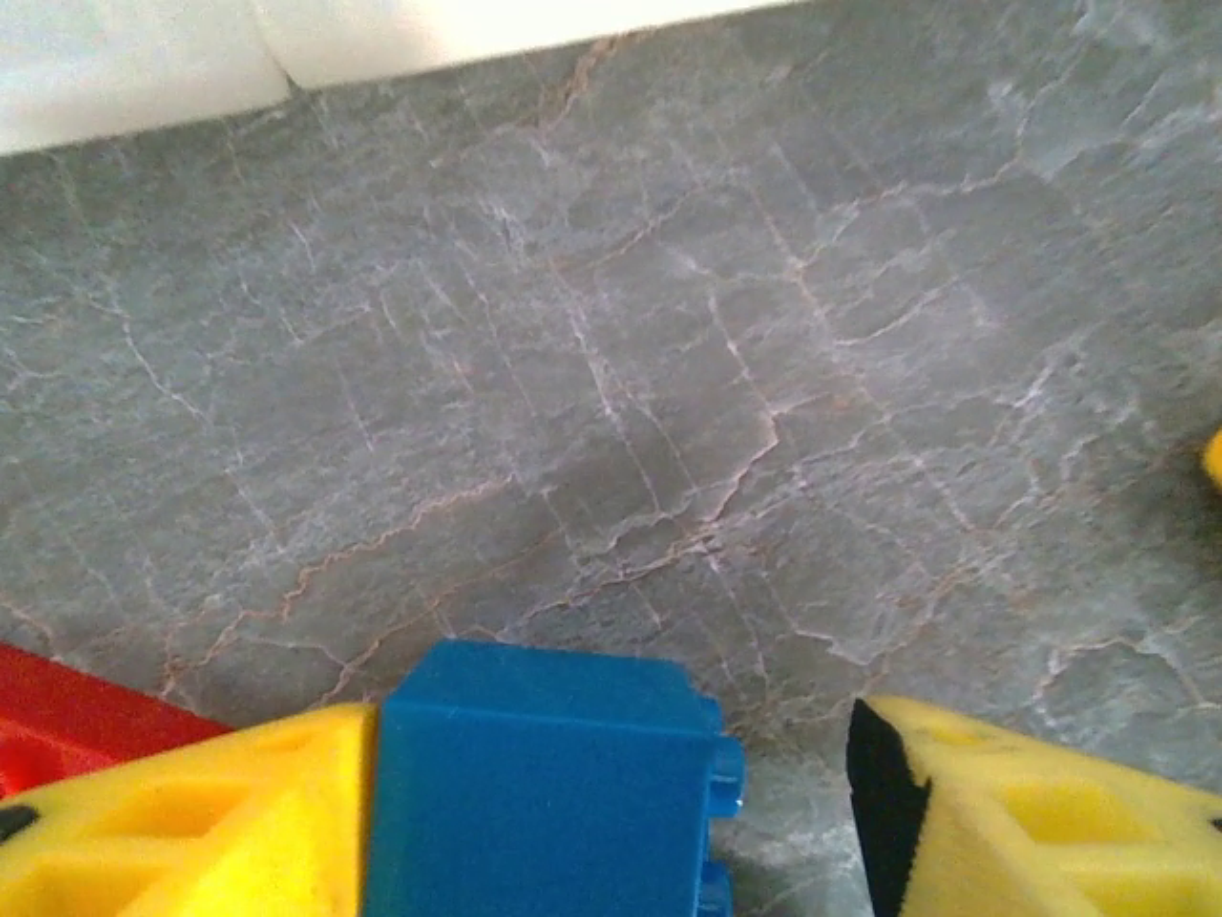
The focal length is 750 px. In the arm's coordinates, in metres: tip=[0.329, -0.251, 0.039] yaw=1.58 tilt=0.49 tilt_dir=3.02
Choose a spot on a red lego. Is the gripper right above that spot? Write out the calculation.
Red lego: at (69, 725)
Going straight down, the gripper lands at: (611, 738)
Error right in the image ≈ -0.073 m
Error up in the image ≈ 0.000 m
Image right, in the arm's axes = (cos(yaw), sin(yaw)) = (cos(1.58), sin(1.58)) = (-0.009, 1.000)
Image up, in the arm's axes = (-sin(yaw), cos(yaw)) = (-1.000, -0.009)
Move = error right · image right + error up · image up = -0.073 · (-0.009, 1.000) + 0.000 · (-1.000, -0.009) = (0.001, -0.073) m
Target = tip + move = (0.329, -0.251) + (0.001, -0.073) = (0.330, -0.324) m
Distance to move = √(0.001² + (-0.073)²) = 0.073 m
Lined up (within 0.02 m)? 0.073 ≥ 0.02, so no
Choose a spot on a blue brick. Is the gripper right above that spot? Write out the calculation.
Blue brick: at (554, 782)
Going straight down, the gripper lands at: (611, 738)
Error right in the image ≈ -0.006 m
Error up in the image ≈ -0.002 m
Image right, in the arm's axes = (cos(yaw), sin(yaw)) = (cos(1.58), sin(1.58)) = (-0.009, 1.000)
Image up, in the arm's axes = (-sin(yaw), cos(yaw)) = (-1.000, -0.009)
Move = error right · image right + error up · image up = -0.006 · (-0.009, 1.000) + (-0.002) · (-1.000, -0.009) = (0.002, -0.006) m
Target = tip + move = (0.329, -0.251) + (0.002, -0.006) = (0.331, -0.257) m
Distance to move = √(0.002² + (-0.006)²) = 0.006 m
Lined up (within 0.02 m)? 0.006 < 0.02, so yes
